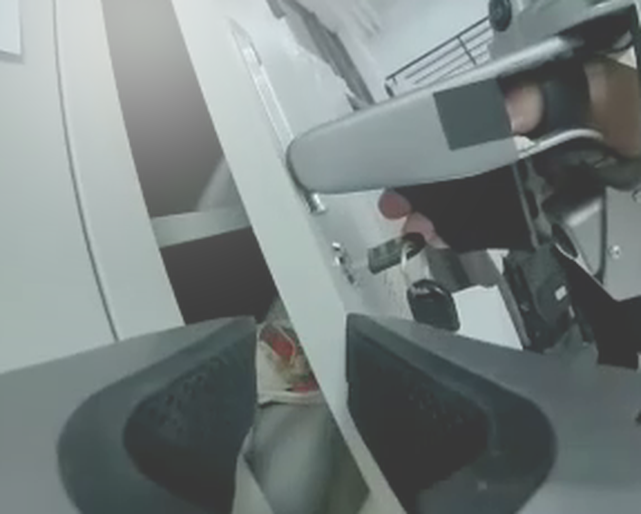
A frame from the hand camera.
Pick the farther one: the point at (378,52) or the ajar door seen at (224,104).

The point at (378,52) is further away.

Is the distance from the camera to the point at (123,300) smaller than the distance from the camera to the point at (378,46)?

Yes.

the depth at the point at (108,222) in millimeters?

122 mm, roughly.

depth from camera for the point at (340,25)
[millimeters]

Approximately 4562 mm.

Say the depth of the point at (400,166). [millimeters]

Approximately 105 mm.

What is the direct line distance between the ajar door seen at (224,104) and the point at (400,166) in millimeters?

Around 66 mm.

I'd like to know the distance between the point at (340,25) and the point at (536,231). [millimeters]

The distance is about 5742 mm.

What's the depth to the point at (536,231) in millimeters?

About 143 mm.

